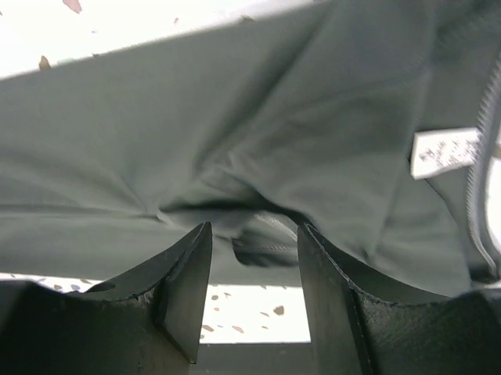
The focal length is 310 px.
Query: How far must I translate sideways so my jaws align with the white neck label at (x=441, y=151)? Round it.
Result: right: 10 centimeters
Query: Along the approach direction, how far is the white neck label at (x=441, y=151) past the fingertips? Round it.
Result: about 4 centimeters
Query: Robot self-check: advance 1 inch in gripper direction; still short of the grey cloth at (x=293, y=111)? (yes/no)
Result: yes
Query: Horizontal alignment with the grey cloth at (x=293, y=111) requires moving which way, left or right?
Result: right
